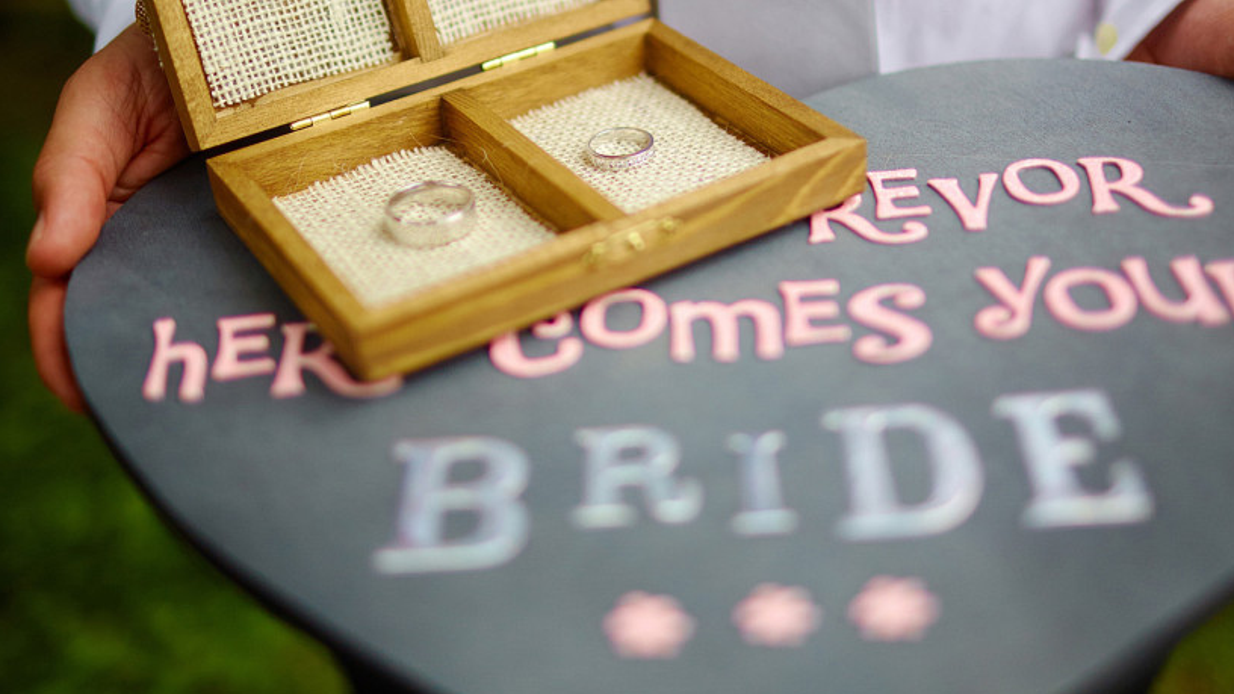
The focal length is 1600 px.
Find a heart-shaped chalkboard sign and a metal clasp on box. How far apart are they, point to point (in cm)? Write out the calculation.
Heart-shaped chalkboard sign: at (820, 415), depth ≈ 33.4 cm
Metal clasp on box: at (632, 242), depth ≈ 36.1 cm
Gap in the image plane ≈ 5.4 cm
Depth gap = 36.1 - 33.4 = 2.7 cm
Distance = sqrt(gap in the image plane^2 + depth gap^2) = sqrt(5.4^2 + 2.7^2) = 6.0 cm
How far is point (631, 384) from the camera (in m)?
0.344
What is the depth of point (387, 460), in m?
0.330
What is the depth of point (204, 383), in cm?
34.7
